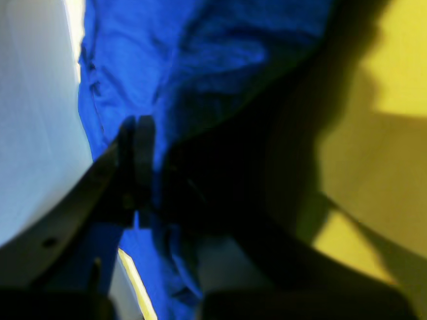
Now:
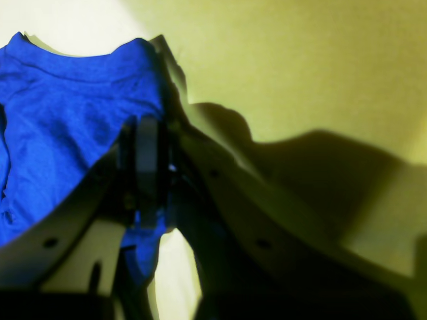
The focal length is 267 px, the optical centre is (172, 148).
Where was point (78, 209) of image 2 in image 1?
on the gripper
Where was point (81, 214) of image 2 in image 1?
on the gripper
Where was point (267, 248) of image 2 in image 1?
on the gripper
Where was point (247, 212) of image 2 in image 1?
on the gripper
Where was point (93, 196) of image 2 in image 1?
on the gripper
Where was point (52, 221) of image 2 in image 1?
on the gripper
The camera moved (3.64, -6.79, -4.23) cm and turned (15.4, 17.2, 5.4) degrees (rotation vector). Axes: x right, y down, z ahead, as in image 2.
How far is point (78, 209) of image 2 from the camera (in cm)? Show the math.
Same point in image 1: it moves with the camera, so can't triangulate
Depth ~ 6.9 cm
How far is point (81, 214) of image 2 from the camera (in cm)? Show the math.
Same point in image 1: it moves with the camera, so can't triangulate
Depth ~ 6.7 cm
